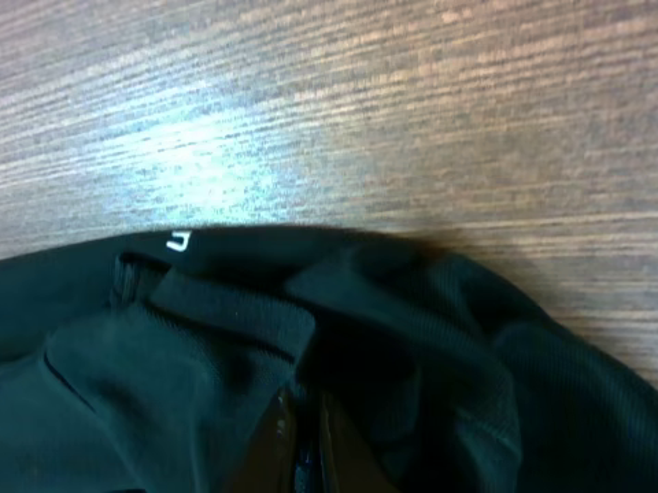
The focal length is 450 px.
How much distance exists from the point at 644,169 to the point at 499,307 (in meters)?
0.05

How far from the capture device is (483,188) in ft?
0.40

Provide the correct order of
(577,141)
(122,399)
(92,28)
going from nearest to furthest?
(577,141), (92,28), (122,399)

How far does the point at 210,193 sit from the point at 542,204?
104 millimetres

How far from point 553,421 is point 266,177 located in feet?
0.36

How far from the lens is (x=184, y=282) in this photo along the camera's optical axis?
159mm

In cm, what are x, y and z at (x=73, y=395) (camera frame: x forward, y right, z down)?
(19.5, -11.5, 6.7)

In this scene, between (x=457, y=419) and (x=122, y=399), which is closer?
(x=457, y=419)

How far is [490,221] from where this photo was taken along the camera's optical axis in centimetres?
12.3

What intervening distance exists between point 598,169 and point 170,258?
13.8 cm

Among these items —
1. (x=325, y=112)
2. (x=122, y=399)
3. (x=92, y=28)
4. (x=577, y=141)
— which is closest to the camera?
(x=577, y=141)

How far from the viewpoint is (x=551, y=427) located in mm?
124

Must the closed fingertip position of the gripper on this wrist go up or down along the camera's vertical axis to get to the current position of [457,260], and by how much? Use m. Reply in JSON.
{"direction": "up", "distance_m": 0.031}

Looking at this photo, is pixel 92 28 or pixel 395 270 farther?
pixel 92 28

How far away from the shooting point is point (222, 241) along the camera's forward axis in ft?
0.50

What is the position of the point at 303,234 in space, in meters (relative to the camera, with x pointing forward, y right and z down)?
(0.143, -0.008, -0.004)

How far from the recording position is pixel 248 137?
145 millimetres

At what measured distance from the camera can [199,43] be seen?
0.14 metres

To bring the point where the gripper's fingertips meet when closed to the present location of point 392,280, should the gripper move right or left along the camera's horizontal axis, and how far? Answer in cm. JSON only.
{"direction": "right", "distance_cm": 2.2}

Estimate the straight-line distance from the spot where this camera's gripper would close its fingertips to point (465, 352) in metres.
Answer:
0.05

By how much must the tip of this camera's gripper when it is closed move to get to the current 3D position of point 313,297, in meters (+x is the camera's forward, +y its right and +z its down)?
(0.044, -0.002, -0.019)

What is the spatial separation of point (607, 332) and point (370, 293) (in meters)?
0.06

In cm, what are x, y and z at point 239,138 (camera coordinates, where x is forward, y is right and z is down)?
(14.6, -3.0, -3.6)

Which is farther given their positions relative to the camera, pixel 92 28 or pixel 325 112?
pixel 92 28

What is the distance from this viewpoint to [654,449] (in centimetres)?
11.4

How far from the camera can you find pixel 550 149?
114 millimetres

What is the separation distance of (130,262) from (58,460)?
0.11 meters
